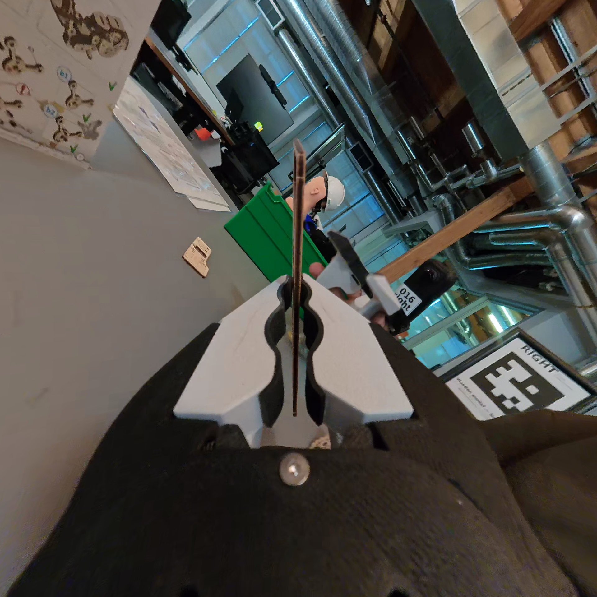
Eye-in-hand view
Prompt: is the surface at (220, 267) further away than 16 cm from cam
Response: Yes.

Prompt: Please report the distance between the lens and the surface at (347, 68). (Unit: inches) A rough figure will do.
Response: It's about 162 in away.

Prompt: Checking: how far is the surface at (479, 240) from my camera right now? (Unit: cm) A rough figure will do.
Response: About 347 cm.

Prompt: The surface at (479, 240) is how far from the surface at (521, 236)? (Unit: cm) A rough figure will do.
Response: It's about 108 cm.

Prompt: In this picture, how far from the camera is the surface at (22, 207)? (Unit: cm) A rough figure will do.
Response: Somewhere near 13 cm.

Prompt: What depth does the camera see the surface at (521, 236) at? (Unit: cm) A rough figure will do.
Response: 245 cm, roughly.

